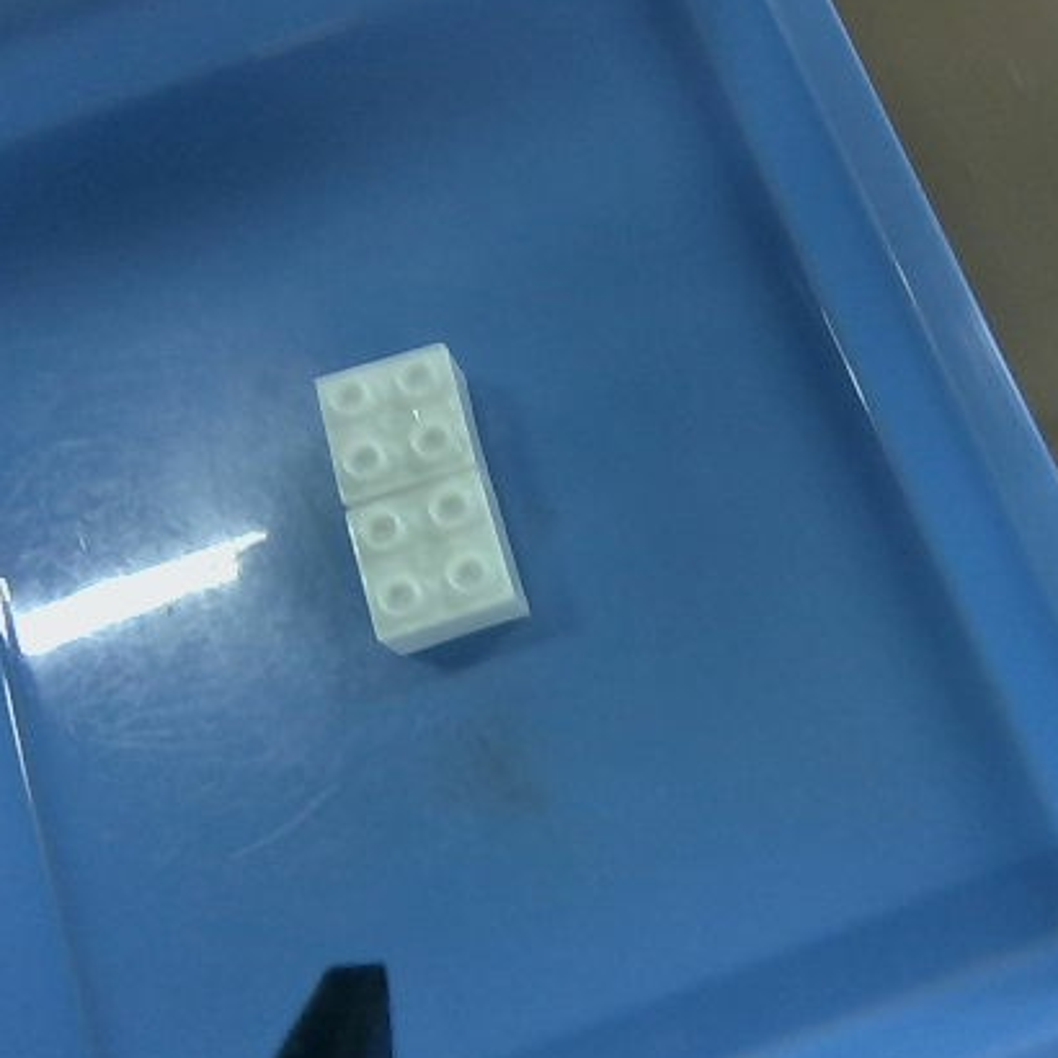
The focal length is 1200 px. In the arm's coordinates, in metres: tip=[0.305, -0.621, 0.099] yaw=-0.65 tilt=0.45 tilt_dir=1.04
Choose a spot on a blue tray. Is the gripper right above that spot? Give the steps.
Blue tray: at (762, 858)
Spot straight below the gripper: (748, 979)
Offset right in the picture ≈ 0.004 m
Offset up in the picture ≈ 0.026 m
Picture right, in the arm's axes = (cos(yaw), sin(yaw)) = (cos(-0.65), sin(-0.65)) = (0.796, -0.605)
Picture up, in the arm's axes = (-sin(yaw), cos(yaw)) = (0.605, 0.796)
Move = offset right × picture right + offset up × picture up = 0.004 × (0.796, -0.605) + 0.026 × (0.605, 0.796) = (0.019, 0.018) m
Goal = tip + move = (0.305, -0.621) + (0.019, 0.018) = (0.324, -0.603) m
Length of the move = √(0.019² + 0.018²) = 0.026 m
Lined up (within 0.02 m)? 0.026 ≥ 0.02, so no
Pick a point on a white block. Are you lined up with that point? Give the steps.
White block: at (411, 476)
Spot straight below the gripper: (748, 979)
Offset right in the picture ≈ -0.072 m
Offset up in the picture ≈ 0.109 m
Picture right, in the arm's axes = (cos(yaw), sin(yaw)) = (cos(-0.65), sin(-0.65)) = (0.796, -0.605)
Picture up, in the arm's axes = (-sin(yaw), cos(yaw)) = (0.605, 0.796)
Move = offset right × picture right + offset up × picture up = -0.072 × (0.796, -0.605) + 0.109 × (0.605, 0.796) = (0.009, 0.130) m
Goal = tip + move = (0.305, -0.621) + (0.009, 0.130) = (0.314, -0.491) m
Length of the move = √(0.009² + 0.130²) = 0.130 m
Lined up (within 0.02 m)? 0.130 ≥ 0.02, so no
